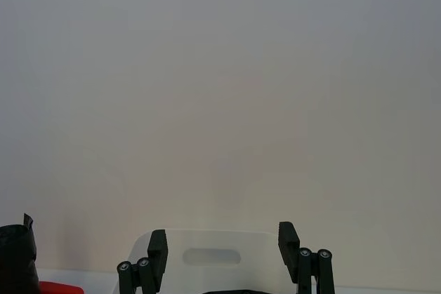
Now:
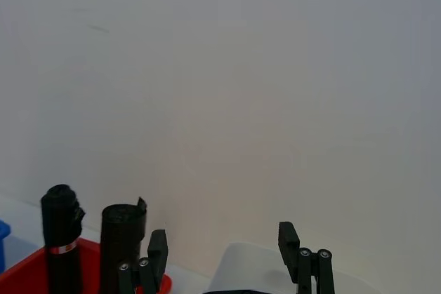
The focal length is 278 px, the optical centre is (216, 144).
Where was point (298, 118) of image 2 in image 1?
[177, 97]
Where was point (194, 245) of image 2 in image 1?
[110, 247]
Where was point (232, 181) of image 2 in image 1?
[130, 172]
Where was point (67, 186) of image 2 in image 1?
out of view
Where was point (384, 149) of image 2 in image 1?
[259, 111]
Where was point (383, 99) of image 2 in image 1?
[248, 65]
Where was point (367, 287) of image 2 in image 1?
[271, 238]
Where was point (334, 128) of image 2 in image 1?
[212, 100]
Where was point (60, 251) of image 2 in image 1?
out of view
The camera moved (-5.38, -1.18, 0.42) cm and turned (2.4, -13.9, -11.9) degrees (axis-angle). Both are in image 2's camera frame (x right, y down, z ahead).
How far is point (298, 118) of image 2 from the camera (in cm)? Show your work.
In image 1: (177, 97)
Lens distortion: small
With the camera's turn undone = (177, 97) rotated by (-2.4, 13.9, 11.9) degrees = (254, 109)
Disparity in x = 254 - 298 = -44 px
Pixels from centre = 254 - 216 = 38 px
Depth = (focal length * move right - pixels from centre * move ahead) / disparity = (278 * (-5.38) - 38 * 0.42) / (-44) = (-1495.64 - 15.96) / (-44) = -1511.6 / (-44) = 34.4 cm
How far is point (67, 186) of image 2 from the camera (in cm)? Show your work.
In image 1: out of view, so can't triangulate
Depth: about 33.9 cm
